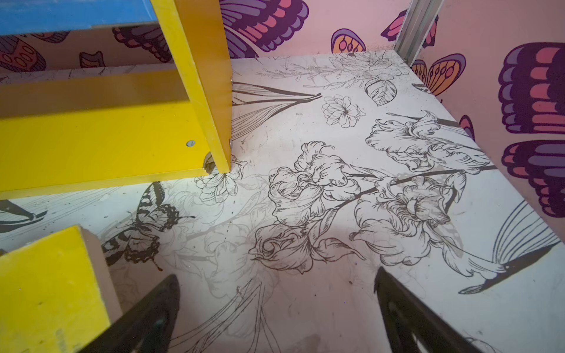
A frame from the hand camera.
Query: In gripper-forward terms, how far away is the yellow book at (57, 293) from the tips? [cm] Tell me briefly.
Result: 0.9 cm or so.
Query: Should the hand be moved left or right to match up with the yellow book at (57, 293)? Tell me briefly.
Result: Left for the yellow book at (57, 293).
